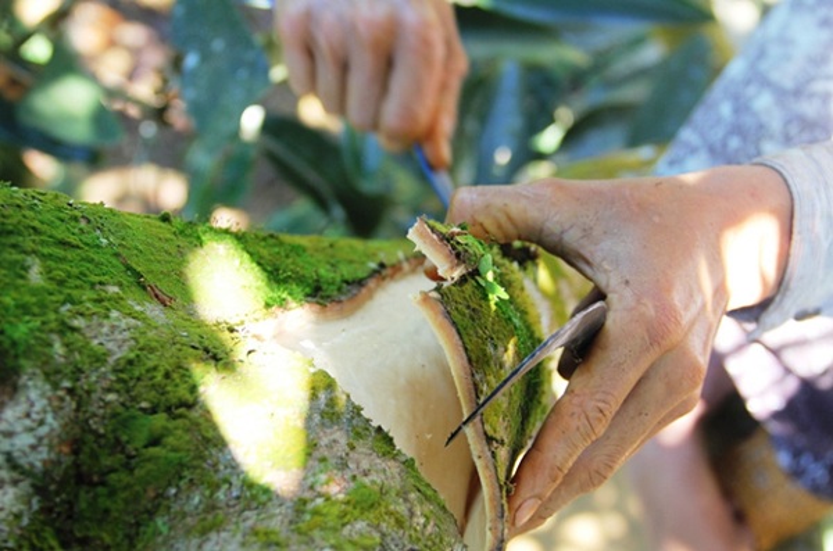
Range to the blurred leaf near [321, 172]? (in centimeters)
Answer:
78.7 centimetres
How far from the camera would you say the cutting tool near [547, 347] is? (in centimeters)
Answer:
37.2 centimetres
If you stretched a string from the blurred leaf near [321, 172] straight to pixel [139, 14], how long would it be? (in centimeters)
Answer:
31.5 centimetres
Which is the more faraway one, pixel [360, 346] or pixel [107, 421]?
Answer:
pixel [360, 346]
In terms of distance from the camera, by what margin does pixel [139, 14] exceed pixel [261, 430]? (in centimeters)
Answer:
65.5 centimetres
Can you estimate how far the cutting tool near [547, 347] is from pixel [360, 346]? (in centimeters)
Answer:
7.2 centimetres
